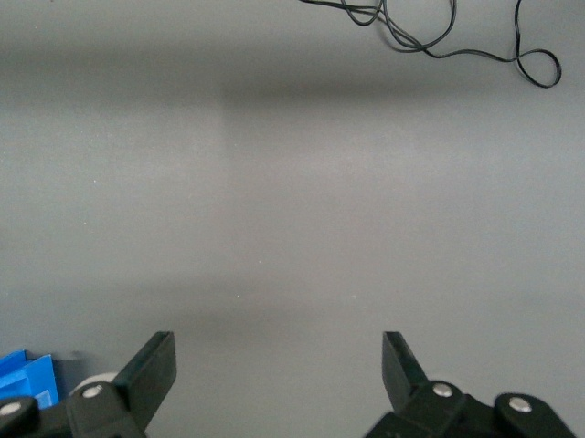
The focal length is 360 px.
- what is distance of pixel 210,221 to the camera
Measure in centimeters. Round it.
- roughly 57 cm
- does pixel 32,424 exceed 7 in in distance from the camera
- no
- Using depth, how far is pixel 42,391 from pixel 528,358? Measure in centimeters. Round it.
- roughly 78 cm
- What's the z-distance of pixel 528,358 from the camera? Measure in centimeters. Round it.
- roughly 59 cm
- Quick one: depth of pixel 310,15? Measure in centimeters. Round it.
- roughly 54 cm
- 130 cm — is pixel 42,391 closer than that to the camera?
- yes
